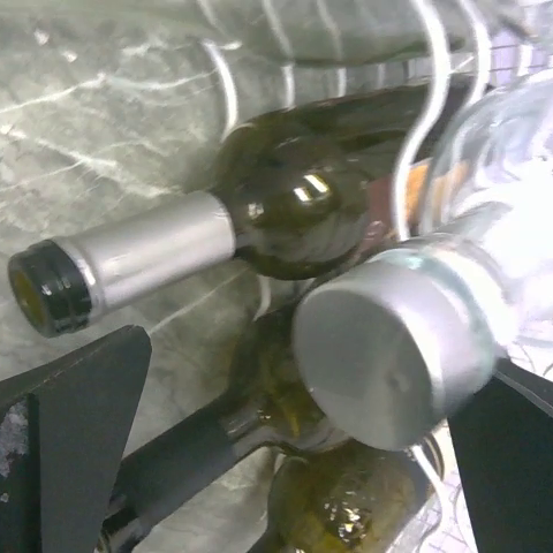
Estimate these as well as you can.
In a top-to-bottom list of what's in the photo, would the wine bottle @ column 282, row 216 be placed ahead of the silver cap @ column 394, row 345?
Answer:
yes
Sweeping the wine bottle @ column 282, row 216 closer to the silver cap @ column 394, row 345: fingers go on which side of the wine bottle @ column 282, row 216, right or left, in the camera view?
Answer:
left
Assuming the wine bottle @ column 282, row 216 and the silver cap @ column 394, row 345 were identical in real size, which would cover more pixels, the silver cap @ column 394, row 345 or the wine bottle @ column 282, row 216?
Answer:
the silver cap
